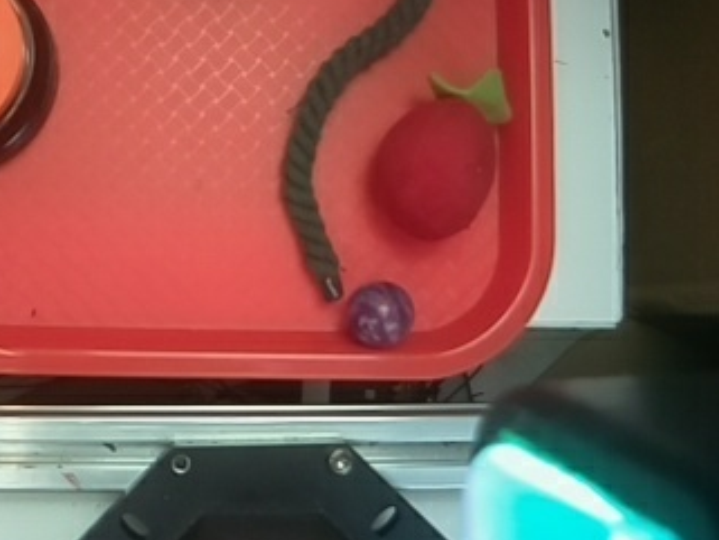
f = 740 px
Where in the image can you see a small purple ball? [381, 317]
Check whether the distance from the camera to the surface at [160, 88] exceeds 60cm. Return a boolean. false
Does the photo show a red tray? Return a boolean. true
Give a pixel on the red strawberry toy, and its distance along the optical axis in centimeters. [440, 162], 28.0cm
What is the true 3D distance from the surface at [278, 220] to the surface at [269, 370], in centimeters? about 6.0cm
